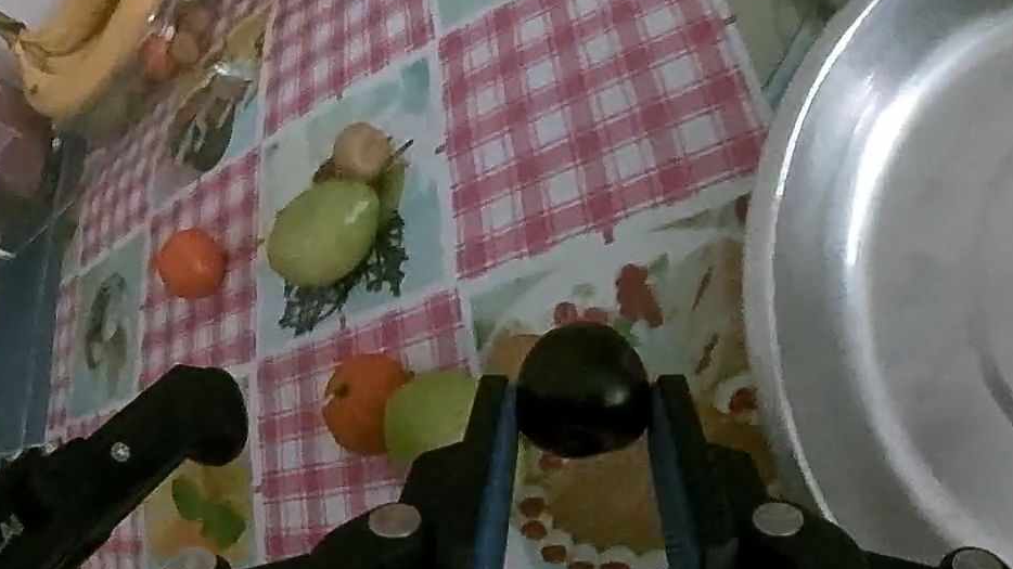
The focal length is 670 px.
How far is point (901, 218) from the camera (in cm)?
17.9
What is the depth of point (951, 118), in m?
0.179
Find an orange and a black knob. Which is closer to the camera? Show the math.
Orange: at (358, 391), depth ≈ 21.4 cm
Black knob: at (580, 382), depth ≈ 11.6 cm
Depths: 11.6 < 21.4
Closer: black knob
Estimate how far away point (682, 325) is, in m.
0.201
